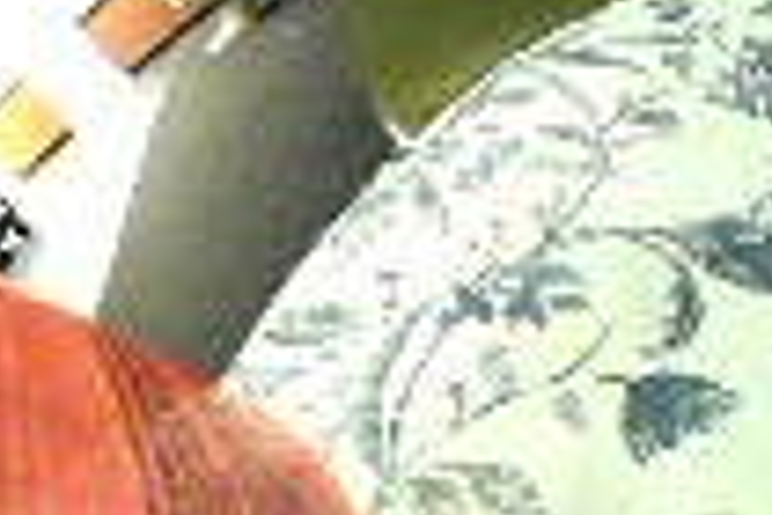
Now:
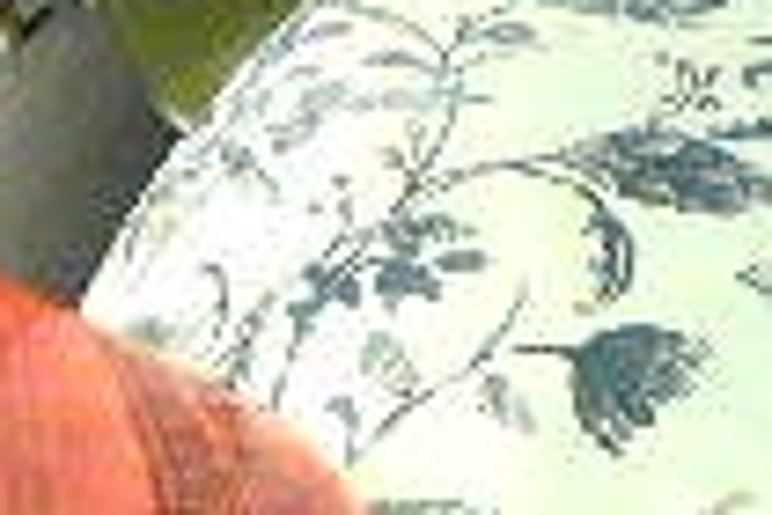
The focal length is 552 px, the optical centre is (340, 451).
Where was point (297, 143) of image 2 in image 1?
[473, 187]
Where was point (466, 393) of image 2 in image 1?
[546, 398]
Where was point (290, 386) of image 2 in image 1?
[427, 370]
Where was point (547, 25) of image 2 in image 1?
[692, 116]
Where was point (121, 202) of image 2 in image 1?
[335, 199]
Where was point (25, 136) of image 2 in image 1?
[257, 109]
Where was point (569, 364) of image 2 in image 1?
[625, 391]
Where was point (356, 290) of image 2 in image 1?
[489, 310]
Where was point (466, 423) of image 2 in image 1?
[540, 419]
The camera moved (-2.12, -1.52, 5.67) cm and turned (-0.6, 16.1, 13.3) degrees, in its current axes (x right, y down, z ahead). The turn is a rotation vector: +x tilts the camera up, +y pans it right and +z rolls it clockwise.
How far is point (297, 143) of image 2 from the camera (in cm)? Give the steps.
Match in image 1: (473, 187)
Lens distortion: too large to triangulate
Depth by eye ≈ 19.9 cm
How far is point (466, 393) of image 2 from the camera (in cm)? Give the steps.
Match in image 1: (546, 398)
Lens distortion: small
Corrected for the turn = (546, 398) rotated by (0.6, -16.1, -13.3) degrees = (367, 369)
Shift in x = 367 - 466 = -99 px
Pixels from centre = 367 - 340 = 27 px
Depth = (focal length * move right - pixels from centre * move ahead) / shift = (552 * (-2.12) - 27 * 5.67) / (-99) = (-1170.24 - 153.09) / (-99) = -1323.33 / (-99) = 13.4 cm
